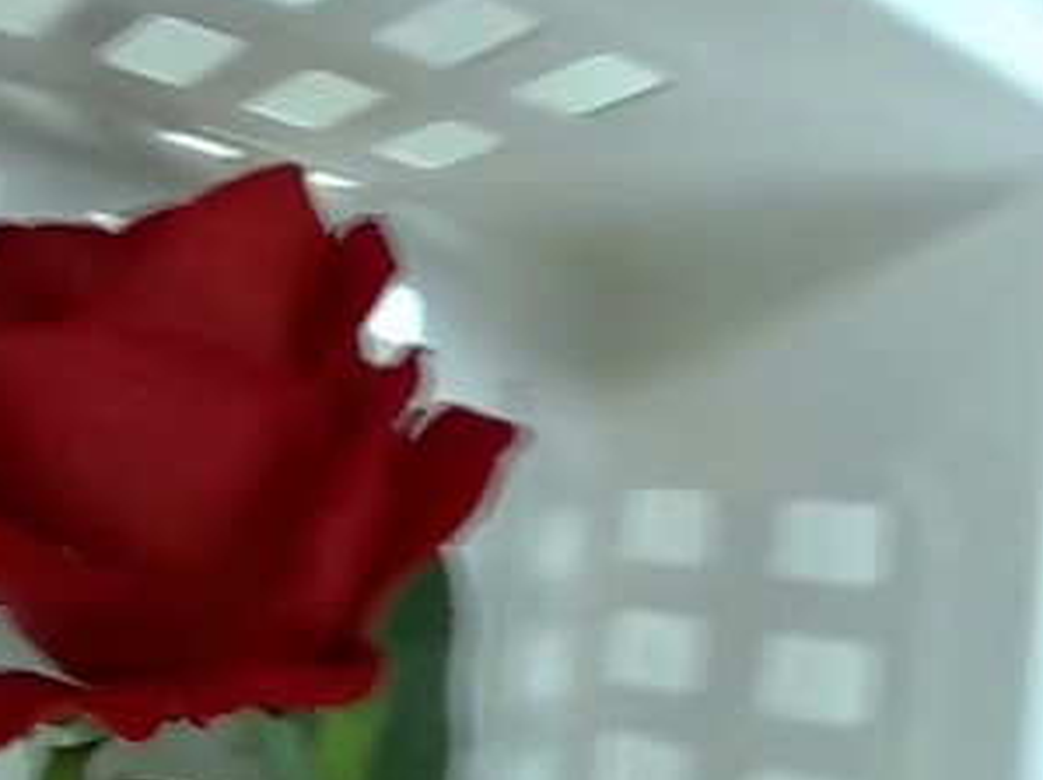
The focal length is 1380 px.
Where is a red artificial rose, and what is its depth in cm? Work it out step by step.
Position in the image: (194, 459)
Edge pixels: (118, 232), (218, 715)
Size in pixels = sqrt((218 - 118)**2 + (715 - 232)**2) = 493 px
True size ~ 6.0 cm
Distance from the camera = focal length * true size / size in pixels = 1380 * 6.0 / 493 = 16.8 cm
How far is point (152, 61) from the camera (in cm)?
20.7
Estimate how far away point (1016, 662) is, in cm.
22.4
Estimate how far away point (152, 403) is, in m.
0.159
